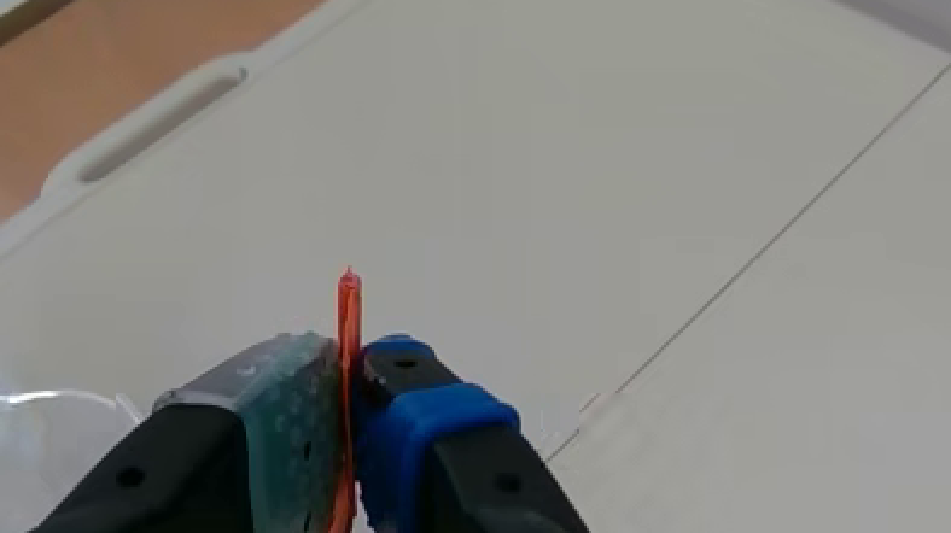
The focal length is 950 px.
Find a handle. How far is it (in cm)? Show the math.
Pixel: (201, 88)
Edge pixels: (45, 194), (248, 55)
Size in pixels = sqrt((248 - 45)^2 + (194 - 55)^2) = 246 px
Actual size ≈ 12.7 cm
Distance = focal length * actual size / size in pixels = 950 * 12.7 / 246 = 49.0 cm
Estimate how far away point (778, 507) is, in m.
0.331
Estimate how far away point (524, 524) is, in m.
0.082
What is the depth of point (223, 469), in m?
0.096
